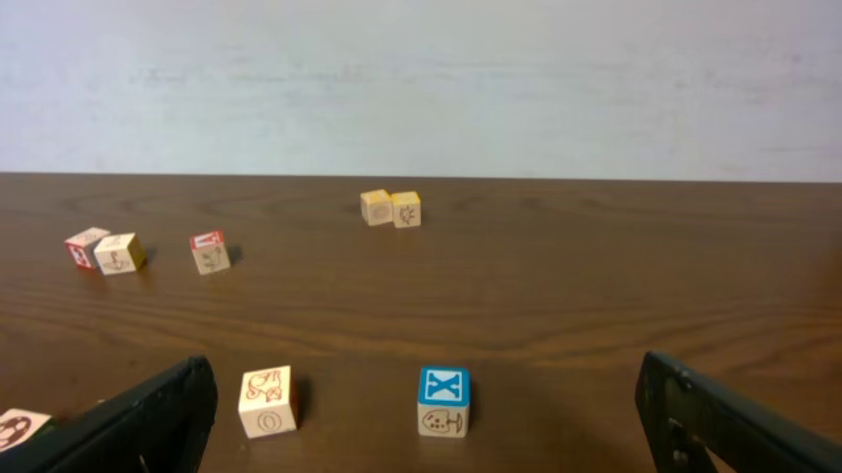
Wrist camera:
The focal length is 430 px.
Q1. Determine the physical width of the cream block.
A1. 3 cm.

